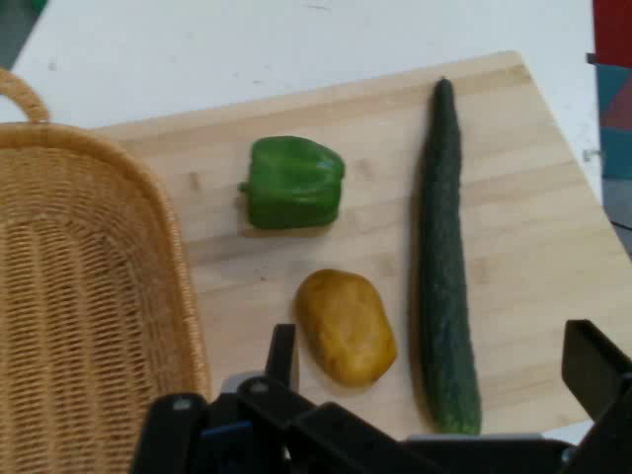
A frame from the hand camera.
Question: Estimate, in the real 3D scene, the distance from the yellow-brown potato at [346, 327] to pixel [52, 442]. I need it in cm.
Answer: 22.3 cm

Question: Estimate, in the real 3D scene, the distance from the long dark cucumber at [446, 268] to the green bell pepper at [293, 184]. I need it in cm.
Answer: 13.5 cm

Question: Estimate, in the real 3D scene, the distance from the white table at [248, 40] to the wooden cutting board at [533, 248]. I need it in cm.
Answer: 36.1 cm

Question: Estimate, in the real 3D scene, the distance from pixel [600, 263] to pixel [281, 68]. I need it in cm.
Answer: 35.7 cm

